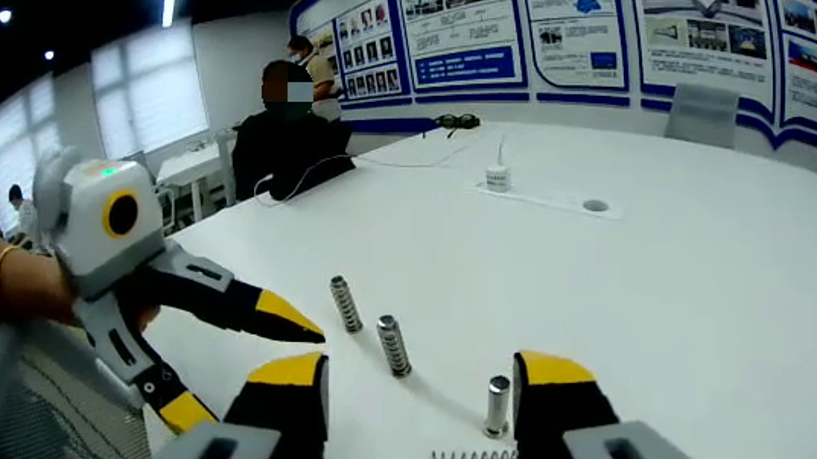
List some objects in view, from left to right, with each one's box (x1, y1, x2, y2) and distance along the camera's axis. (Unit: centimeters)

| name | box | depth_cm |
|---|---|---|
| grey chair | [155, 185, 178, 236] | 188.2 |
| grey chair | [208, 128, 236, 210] | 123.8 |
| metal spring | [330, 275, 362, 333] | 25.7 |
| metal pin | [377, 315, 412, 377] | 20.4 |
| black glasses | [435, 114, 481, 138] | 110.5 |
| metal pin | [484, 375, 510, 438] | 15.7 |
| small white bottle | [485, 137, 511, 193] | 51.6 |

